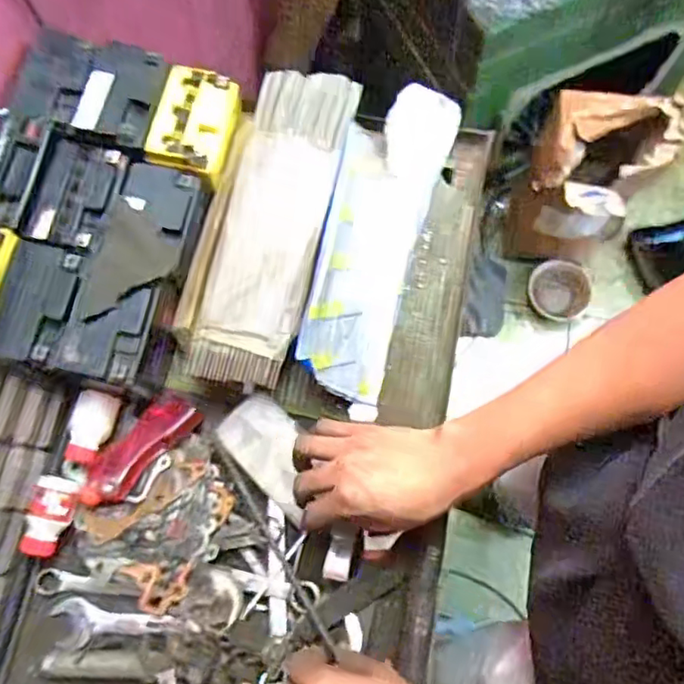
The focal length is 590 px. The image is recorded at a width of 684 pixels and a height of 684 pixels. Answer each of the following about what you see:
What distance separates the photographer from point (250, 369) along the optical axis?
21.27 inches

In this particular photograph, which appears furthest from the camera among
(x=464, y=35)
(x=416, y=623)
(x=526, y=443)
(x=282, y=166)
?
(x=464, y=35)

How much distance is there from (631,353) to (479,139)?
376 mm

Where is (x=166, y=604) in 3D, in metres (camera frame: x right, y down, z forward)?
(-0.148, 0.221, 0.499)

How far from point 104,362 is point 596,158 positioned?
0.899 metres

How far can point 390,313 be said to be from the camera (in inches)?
24.43

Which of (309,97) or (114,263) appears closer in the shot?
(114,263)

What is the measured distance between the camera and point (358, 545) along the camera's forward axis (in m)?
0.546

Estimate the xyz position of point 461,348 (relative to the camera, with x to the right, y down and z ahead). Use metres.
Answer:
(0.281, 0.015, 1.394)

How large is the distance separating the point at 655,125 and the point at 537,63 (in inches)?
9.20

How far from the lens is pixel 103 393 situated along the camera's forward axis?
56.1 centimetres

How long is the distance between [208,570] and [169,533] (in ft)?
0.168

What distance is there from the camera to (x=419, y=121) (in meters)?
0.655

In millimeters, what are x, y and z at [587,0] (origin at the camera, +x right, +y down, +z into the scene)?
(418, -581, 1007)

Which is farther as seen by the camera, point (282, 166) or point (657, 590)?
point (282, 166)

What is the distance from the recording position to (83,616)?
0.537 meters

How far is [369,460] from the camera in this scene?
0.457 metres

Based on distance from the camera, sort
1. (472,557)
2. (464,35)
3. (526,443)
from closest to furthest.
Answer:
(526,443)
(464,35)
(472,557)

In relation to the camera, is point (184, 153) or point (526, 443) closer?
point (526, 443)

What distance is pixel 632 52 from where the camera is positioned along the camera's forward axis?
1.155 meters

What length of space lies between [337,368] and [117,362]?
0.653 feet

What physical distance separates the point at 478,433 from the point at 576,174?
780mm

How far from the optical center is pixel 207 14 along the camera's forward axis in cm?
106.7
